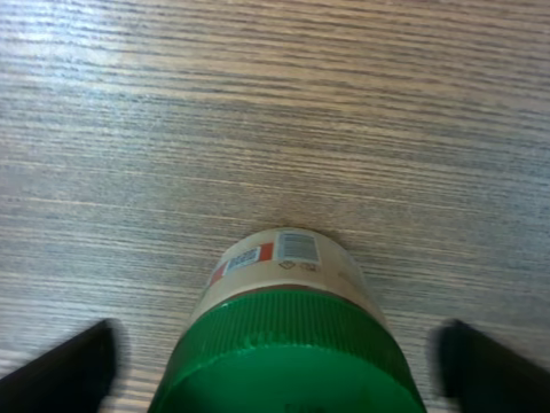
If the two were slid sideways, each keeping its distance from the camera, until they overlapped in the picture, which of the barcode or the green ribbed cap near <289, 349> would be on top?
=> the green ribbed cap
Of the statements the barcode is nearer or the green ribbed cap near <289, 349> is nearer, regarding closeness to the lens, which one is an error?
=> the barcode is nearer
